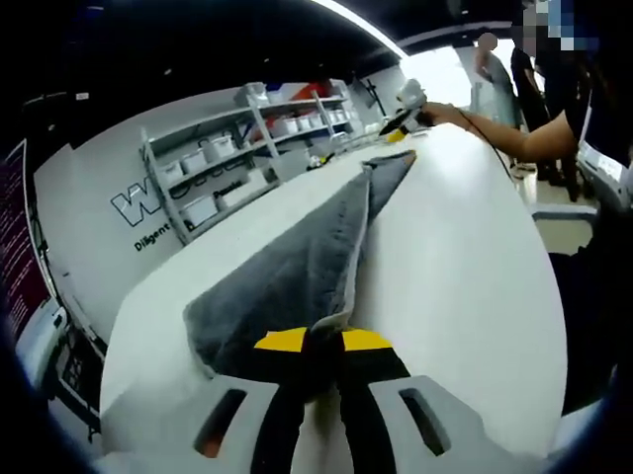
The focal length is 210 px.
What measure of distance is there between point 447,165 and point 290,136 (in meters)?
2.924

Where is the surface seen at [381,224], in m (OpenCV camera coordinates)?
(0.082, -0.016, 0.278)

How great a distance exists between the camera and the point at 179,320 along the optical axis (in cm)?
25.6

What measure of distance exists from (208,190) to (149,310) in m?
2.581

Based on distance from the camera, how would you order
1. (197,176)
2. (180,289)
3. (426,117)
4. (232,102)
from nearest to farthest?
1. (180,289)
2. (426,117)
3. (197,176)
4. (232,102)

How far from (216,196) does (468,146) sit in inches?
112.30

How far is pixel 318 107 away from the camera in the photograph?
3.284 metres

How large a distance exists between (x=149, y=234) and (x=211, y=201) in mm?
902

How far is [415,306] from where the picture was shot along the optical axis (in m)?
0.139

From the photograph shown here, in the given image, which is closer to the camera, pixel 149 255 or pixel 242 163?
pixel 149 255

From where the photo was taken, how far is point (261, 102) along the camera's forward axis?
2524mm

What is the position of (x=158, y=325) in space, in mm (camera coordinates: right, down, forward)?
(-288, 158, 265)

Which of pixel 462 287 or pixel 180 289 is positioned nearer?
pixel 462 287

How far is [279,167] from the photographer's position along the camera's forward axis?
242.7 centimetres

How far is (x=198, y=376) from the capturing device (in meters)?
0.142

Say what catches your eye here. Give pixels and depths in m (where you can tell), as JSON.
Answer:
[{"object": "white table", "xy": [465, 257], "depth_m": 0.155}, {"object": "towel", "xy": [302, 267]}]

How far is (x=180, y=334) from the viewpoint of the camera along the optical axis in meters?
0.219

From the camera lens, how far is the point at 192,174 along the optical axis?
1.875m
